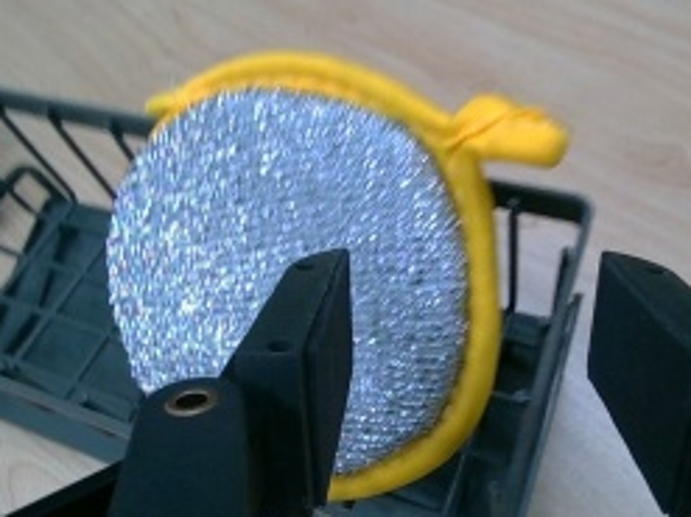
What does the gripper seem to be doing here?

It seems to be picking up the round silver-and-yellow scrubbing pad from the dark rack, or placing it there.

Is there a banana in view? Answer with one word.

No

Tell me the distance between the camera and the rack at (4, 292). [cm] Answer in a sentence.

Relative to the camera, the rack at (4, 292) sits at a depth of 26.1 centimetres.

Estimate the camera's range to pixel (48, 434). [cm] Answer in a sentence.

From the lens, pixel (48, 434) is about 25.4 centimetres away.

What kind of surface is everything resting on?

A light wood-grain surface

